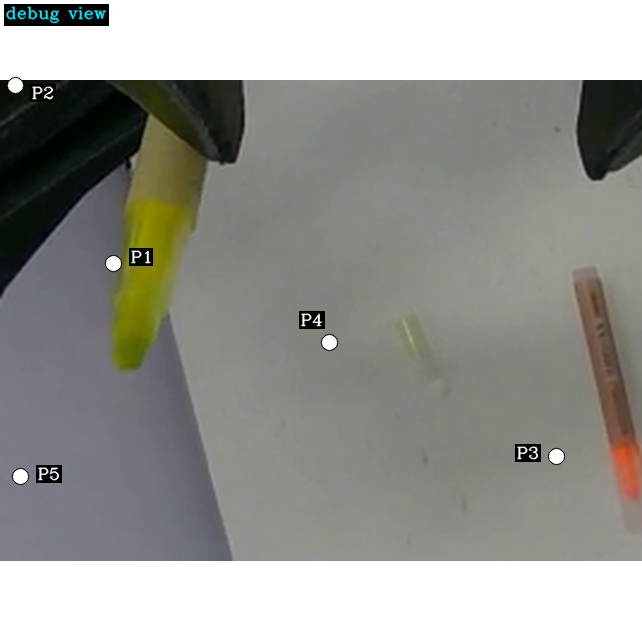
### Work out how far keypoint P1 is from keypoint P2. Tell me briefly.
I get 67.2 cm.

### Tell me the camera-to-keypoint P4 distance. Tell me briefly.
Roughly 60.2 cm from the viewpoint.

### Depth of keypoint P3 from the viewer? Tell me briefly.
Around 46.1 cm.

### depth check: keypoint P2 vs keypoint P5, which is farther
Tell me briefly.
It would be keypoint P5.

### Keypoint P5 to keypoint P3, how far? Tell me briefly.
Around 45.8 cm.

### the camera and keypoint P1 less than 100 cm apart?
yes

